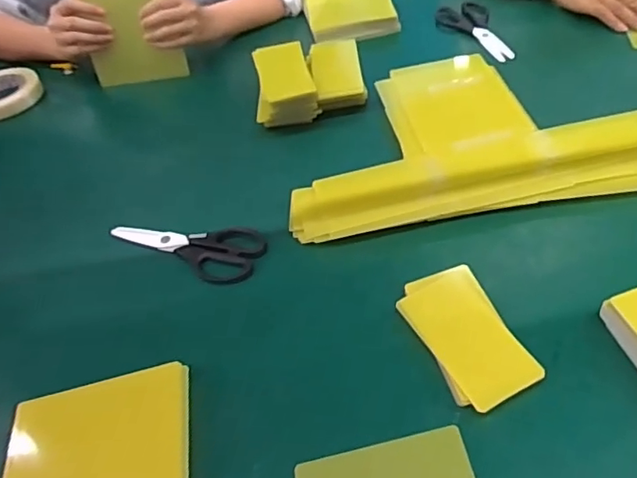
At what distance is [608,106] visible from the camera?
67.2 cm

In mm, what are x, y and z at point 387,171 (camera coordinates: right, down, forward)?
(85, -78, 640)

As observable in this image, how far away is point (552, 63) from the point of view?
769 mm

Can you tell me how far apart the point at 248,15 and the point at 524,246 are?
0.629m

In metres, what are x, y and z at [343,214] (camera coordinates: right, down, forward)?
(0.032, -0.026, 0.605)

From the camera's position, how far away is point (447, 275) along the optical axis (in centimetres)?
52.4

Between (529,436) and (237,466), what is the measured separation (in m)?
0.235

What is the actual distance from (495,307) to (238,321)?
0.810 feet

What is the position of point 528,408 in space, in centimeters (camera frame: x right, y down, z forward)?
(17.6, 14.2, 43.1)

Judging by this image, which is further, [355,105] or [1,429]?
[355,105]

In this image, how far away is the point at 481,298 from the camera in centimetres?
48.9

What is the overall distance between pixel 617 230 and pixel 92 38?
77.2 centimetres

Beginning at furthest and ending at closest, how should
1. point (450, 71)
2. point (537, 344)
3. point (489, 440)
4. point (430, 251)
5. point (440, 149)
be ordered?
point (450, 71), point (440, 149), point (430, 251), point (537, 344), point (489, 440)

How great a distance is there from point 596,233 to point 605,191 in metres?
0.055

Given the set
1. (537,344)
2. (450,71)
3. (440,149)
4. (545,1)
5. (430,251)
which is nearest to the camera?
(537,344)

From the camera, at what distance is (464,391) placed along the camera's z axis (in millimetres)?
440

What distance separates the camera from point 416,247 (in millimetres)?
573

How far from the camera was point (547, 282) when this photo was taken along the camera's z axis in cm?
52.1

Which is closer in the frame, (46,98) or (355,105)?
(355,105)

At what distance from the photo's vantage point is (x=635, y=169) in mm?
577

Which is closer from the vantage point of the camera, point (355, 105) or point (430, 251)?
point (430, 251)

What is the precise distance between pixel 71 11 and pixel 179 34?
14.3cm

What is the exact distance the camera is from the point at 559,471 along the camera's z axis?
0.395 m
